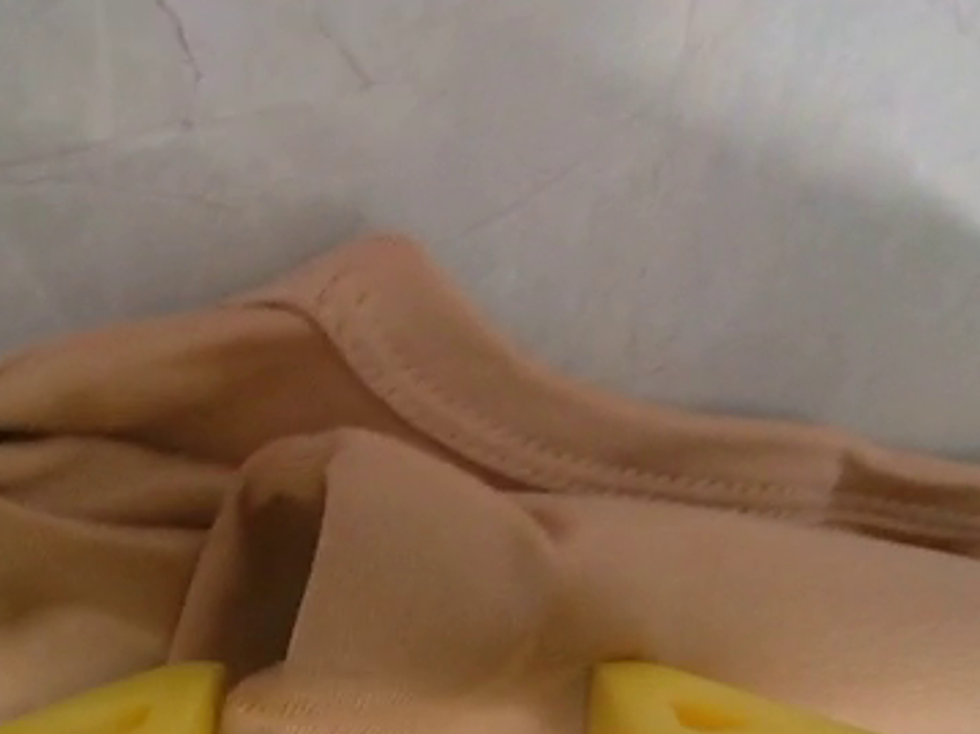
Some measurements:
the tan t-shirt at (801, 571) z distance from camera = 4.4 inches.
the tan t-shirt at (801, 571) left/right from fingers = 1.6 inches right.
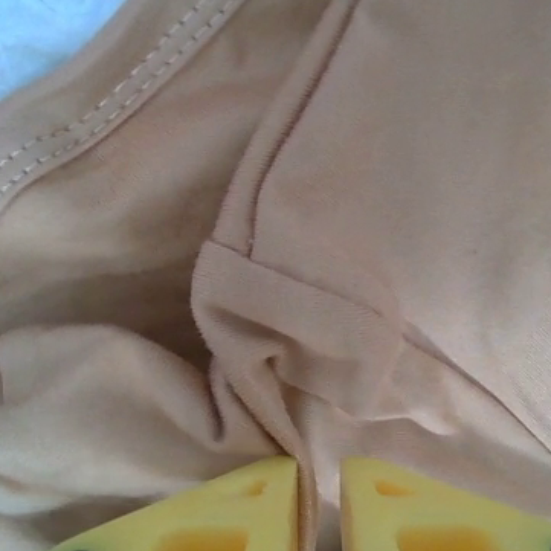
the tan cloth at (522, 122) z distance from camera = 3.9 inches.
the tan cloth at (522, 122) left/right from fingers = 1.3 inches right.
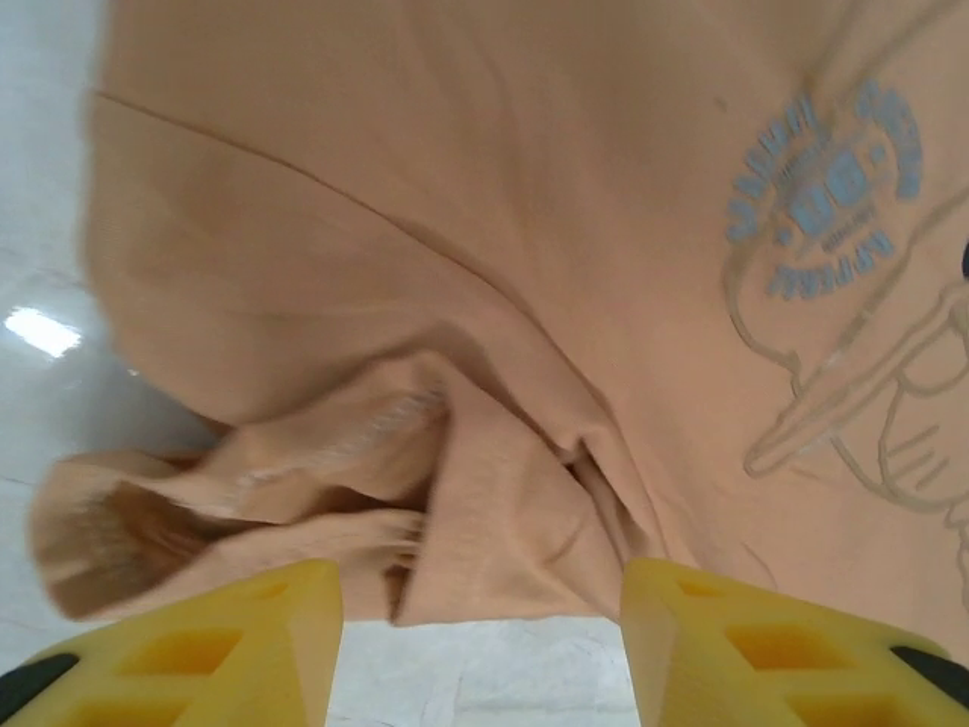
the crumpled sleeve at (303, 485) z distance from camera = 4.7 inches.
the crumpled sleeve at (303, 485) left/right from fingers = 1.4 inches left.
